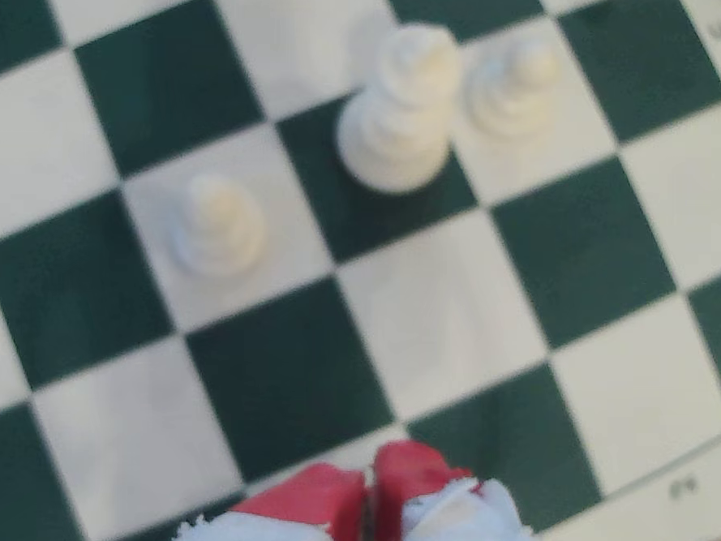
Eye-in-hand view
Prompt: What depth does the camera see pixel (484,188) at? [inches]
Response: 8.9 inches

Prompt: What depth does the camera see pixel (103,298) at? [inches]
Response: 8.6 inches

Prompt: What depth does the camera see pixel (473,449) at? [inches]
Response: 8.6 inches

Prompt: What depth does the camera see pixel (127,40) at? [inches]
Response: 8.9 inches

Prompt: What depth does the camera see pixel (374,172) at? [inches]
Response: 8.6 inches

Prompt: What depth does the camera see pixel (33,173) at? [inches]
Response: 8.7 inches

